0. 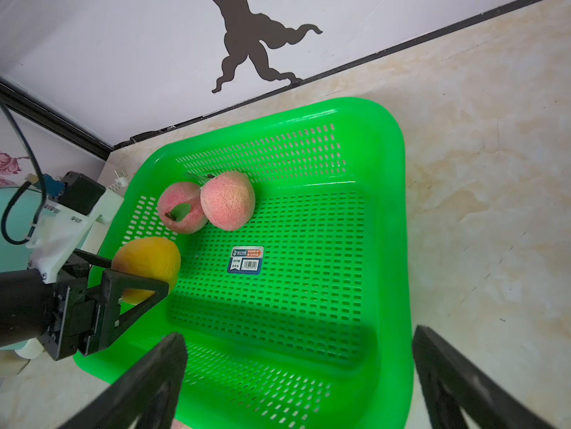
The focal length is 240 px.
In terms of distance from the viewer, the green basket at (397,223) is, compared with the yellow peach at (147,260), closer.
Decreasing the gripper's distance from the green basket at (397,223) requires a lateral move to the right.
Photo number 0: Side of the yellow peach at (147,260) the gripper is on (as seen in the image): right
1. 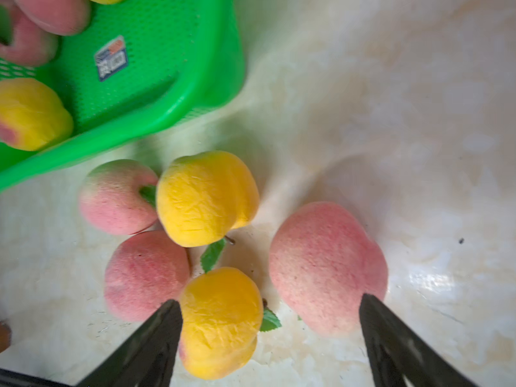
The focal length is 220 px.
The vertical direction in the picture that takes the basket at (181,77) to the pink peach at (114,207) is down.
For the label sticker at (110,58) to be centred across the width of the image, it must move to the right.
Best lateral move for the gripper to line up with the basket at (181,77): left.
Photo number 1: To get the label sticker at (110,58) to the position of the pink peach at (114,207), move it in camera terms 55 millimeters to the right, 166 millimeters down and 69 millimeters back.
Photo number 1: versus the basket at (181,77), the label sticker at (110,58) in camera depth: farther
